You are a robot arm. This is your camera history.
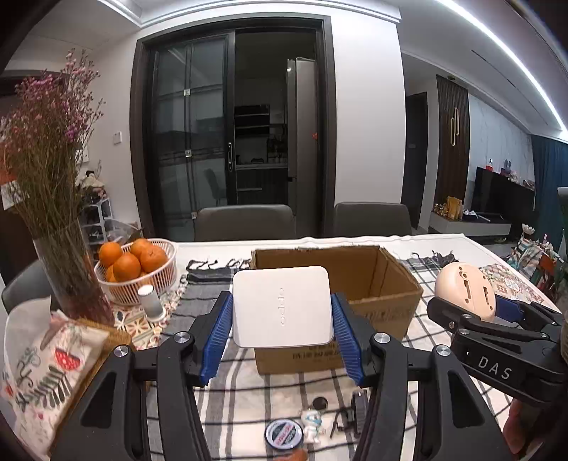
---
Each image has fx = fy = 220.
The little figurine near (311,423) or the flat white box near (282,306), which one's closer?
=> The flat white box
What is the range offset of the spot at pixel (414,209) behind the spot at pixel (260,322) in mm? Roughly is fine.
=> 2758 mm
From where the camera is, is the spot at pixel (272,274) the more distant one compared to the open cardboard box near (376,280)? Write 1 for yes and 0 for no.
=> 0
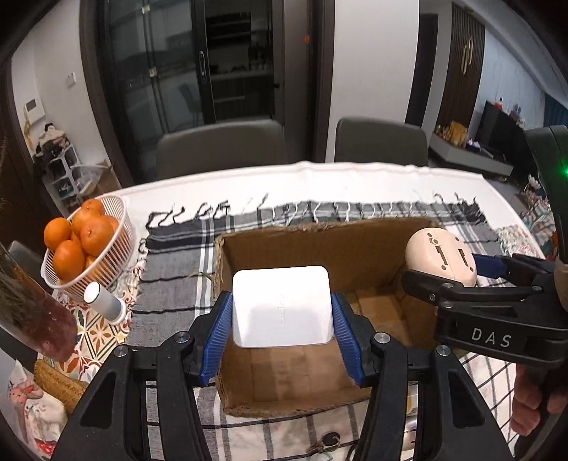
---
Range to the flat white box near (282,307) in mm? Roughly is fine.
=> 107 mm
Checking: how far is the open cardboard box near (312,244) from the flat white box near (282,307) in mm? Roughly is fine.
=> 113 mm
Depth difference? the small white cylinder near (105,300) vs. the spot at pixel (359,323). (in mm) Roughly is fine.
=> 155 mm
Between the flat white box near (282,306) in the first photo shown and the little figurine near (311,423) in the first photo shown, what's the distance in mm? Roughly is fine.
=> 218 mm
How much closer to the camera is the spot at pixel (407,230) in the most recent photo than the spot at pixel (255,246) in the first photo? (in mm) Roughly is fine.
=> 513 mm
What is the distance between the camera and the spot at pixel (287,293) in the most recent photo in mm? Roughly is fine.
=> 110 mm
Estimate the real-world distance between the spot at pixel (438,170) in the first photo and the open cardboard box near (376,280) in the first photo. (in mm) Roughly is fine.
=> 2781 mm
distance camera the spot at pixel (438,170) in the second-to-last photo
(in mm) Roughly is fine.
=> 2185 mm
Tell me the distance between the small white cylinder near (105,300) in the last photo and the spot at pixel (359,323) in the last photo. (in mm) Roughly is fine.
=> 341 mm
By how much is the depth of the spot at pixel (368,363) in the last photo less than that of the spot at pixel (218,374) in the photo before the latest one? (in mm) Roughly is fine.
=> 226 mm
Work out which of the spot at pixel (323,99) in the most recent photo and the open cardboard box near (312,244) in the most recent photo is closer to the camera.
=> The open cardboard box near (312,244) in the most recent photo
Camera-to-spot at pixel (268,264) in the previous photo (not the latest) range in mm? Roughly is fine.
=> 371 mm
